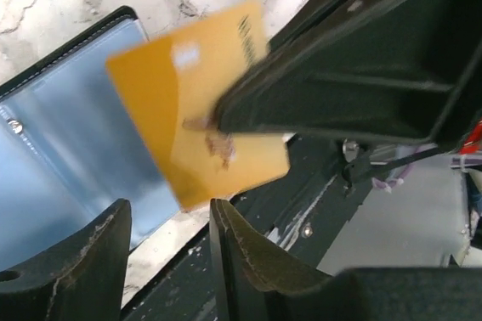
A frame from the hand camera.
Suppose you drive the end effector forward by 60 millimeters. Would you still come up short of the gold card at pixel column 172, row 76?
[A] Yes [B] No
[B]
